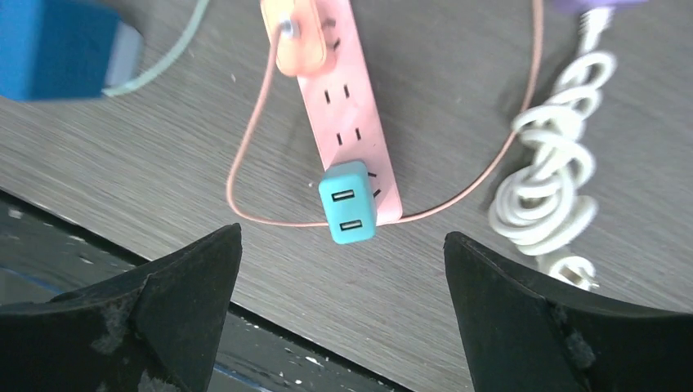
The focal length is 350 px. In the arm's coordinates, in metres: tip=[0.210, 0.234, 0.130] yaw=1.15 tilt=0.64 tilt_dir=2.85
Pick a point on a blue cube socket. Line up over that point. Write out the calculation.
Blue cube socket: pixel (345, 191)
Going straight down, the gripper lands at: (351, 205)
Offset right in the picture ~ -0.004 m
Offset up in the picture ~ 0.008 m
Picture right, in the arm's axes = (cos(yaw), sin(yaw)) = (cos(1.15), sin(1.15)) = (0.408, 0.913)
Picture up, in the arm's axes = (-sin(yaw), cos(yaw)) = (-0.913, 0.408)
Move = offset right * picture right + offset up * picture up = -0.004 * (0.408, 0.913) + 0.008 * (-0.913, 0.408) = (-0.009, 0.000) m
New position = tip + move = (0.210, 0.234) + (-0.009, 0.000) = (0.201, 0.234) m
Length of the move = sqrt((-0.009)**2 + 0.000**2) = 0.009 m
Lined up before the move (within 0.02 m)? 0.009 < 0.02, so yes
